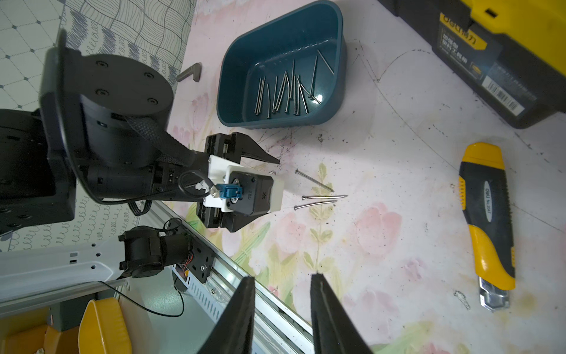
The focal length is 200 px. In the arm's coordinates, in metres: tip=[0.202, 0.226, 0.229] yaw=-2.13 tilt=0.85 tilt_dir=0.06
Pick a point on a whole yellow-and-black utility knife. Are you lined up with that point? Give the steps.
Whole yellow-and-black utility knife: pixel (484, 196)
Spot straight below the gripper: (368, 241)
Offset right in the picture: about 0.117 m
Offset up in the picture: about 0.052 m
Picture right, in the arm's axes = (cos(yaw), sin(yaw)) = (cos(-2.13), sin(-2.13)) = (-0.531, -0.848)
Picture up, in the arm's axes = (-sin(yaw), cos(yaw)) = (0.848, -0.531)
Move = offset right * picture right + offset up * picture up = 0.117 * (-0.531, -0.848) + 0.052 * (0.848, -0.531) = (-0.018, -0.127) m
New position = tip + move = (0.202, 0.226) + (-0.018, -0.127) = (0.184, 0.099) m
Length of the move = sqrt((-0.018)^2 + (-0.127)^2) = 0.128 m
Lined up (within 0.02 m)? 0.128 >= 0.02, so no
